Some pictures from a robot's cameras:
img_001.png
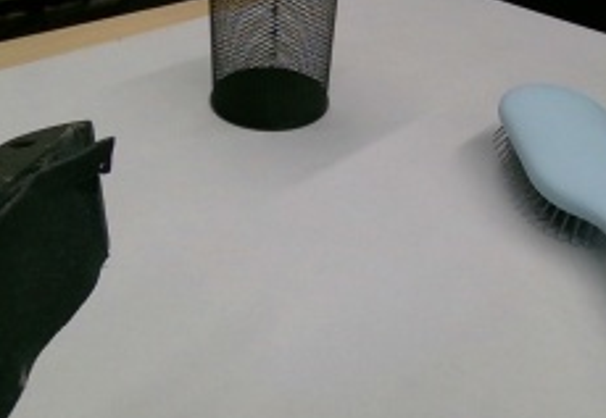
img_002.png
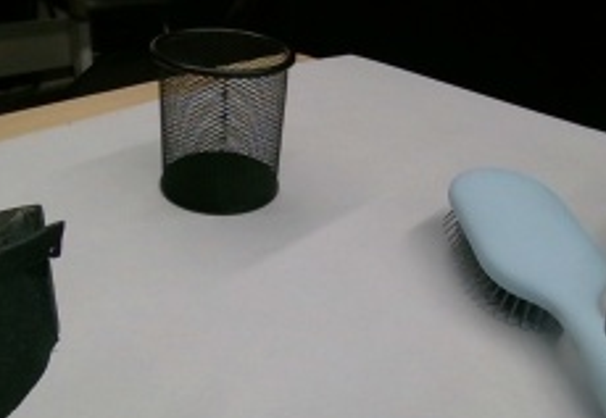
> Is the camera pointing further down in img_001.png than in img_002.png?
yes
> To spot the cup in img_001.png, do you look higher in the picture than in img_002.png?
yes
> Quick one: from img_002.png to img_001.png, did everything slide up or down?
up
